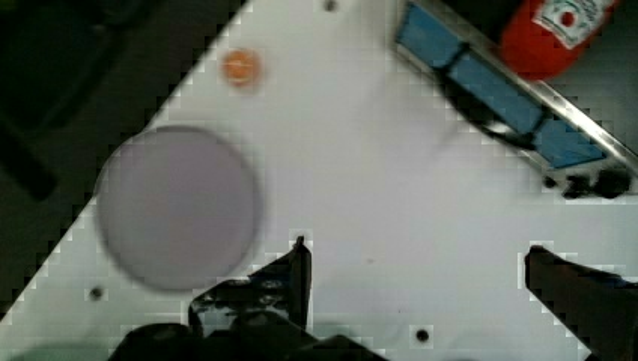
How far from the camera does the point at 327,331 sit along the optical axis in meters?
0.52

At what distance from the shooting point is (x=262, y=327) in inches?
3.89

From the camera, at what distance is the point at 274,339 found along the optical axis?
9.5cm

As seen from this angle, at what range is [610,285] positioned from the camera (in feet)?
0.42

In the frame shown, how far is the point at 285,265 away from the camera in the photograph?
0.14 metres

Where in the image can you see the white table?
(376,173)

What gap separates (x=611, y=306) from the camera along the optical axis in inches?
4.80

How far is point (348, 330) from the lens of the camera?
0.53 metres

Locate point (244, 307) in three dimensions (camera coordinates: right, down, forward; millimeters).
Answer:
(-19, 32, 112)

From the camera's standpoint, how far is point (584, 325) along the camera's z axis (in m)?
0.14

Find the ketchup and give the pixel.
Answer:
(555, 29)

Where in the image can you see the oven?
(497, 91)
